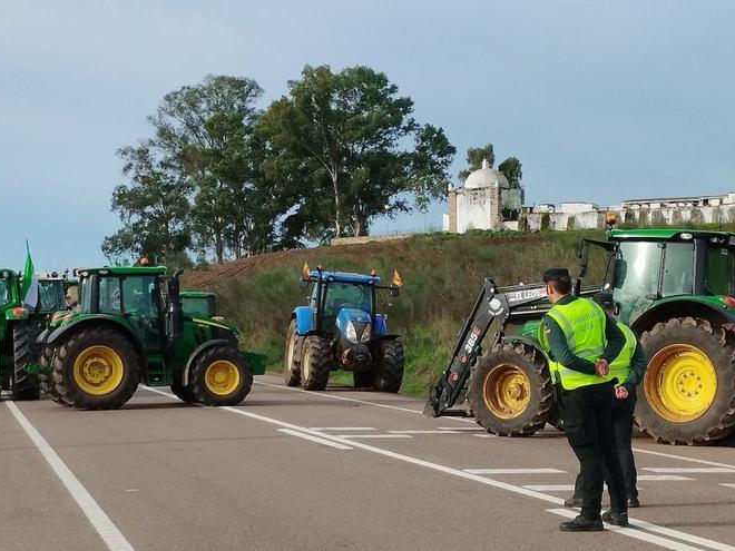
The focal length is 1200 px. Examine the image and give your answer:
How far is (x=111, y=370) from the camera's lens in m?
20.5

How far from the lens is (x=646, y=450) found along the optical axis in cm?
1475

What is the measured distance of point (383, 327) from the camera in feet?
88.2

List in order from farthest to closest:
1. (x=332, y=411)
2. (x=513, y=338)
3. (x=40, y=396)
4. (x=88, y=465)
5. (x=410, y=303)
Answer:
(x=410, y=303) → (x=40, y=396) → (x=332, y=411) → (x=513, y=338) → (x=88, y=465)

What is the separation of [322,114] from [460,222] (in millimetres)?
11544

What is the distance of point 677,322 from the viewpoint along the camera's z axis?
15.3 m

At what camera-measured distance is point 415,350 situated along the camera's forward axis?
107ft

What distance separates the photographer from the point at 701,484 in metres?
11.5

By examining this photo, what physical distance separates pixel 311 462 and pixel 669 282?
5906 millimetres

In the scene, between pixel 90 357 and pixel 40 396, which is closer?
pixel 90 357

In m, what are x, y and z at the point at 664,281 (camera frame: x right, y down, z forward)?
(3.97, 0.07, 16.04)

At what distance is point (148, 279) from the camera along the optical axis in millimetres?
21478

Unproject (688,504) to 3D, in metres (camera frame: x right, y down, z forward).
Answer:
(2.72, 1.94, 10.15)

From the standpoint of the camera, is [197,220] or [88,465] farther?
[197,220]

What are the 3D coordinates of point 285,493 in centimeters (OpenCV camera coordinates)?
(-72, 193, 1065)

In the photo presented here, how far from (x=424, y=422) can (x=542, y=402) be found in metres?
3.26

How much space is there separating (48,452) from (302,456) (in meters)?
3.08

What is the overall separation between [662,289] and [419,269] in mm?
26705

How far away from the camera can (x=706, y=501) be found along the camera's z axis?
1034 cm

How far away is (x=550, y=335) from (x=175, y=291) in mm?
12915

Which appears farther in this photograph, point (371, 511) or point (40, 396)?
point (40, 396)

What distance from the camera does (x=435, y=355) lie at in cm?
3049

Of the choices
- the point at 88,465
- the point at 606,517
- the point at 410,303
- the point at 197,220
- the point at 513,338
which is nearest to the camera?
the point at 606,517
